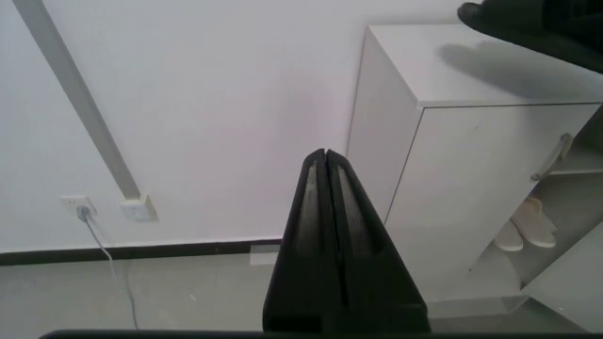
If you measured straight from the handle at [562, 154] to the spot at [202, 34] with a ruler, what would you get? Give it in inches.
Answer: I'd say 25.9 in.
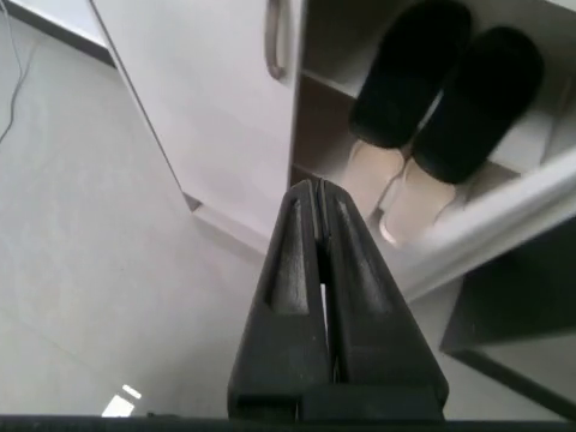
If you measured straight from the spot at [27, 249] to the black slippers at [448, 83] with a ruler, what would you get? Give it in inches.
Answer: I'd say 43.4 in.
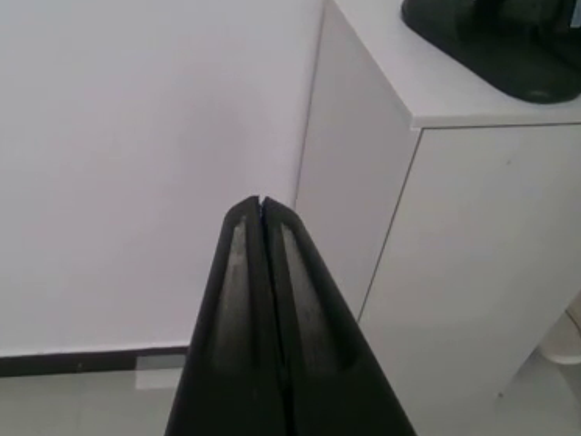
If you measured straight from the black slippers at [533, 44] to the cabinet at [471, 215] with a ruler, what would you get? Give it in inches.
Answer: I'd say 6.2 in.
